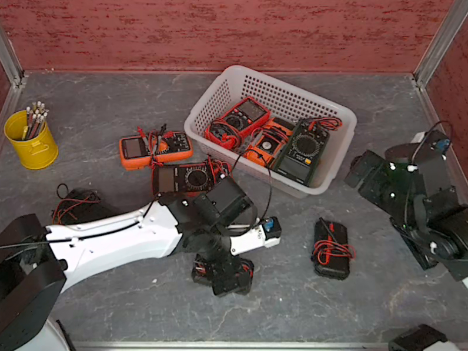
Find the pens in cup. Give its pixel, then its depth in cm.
(37, 112), 91.2 cm
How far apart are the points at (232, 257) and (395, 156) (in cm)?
32.3
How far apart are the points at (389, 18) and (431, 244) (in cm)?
77.2
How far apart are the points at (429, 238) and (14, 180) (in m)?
0.88
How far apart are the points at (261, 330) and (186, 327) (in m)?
0.14
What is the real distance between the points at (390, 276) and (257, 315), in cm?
29.0
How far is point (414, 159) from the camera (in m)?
0.53
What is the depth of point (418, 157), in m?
0.53
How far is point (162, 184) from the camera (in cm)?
97.9
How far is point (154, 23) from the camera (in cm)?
113.0
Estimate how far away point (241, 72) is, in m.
1.10
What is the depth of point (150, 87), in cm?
120.3
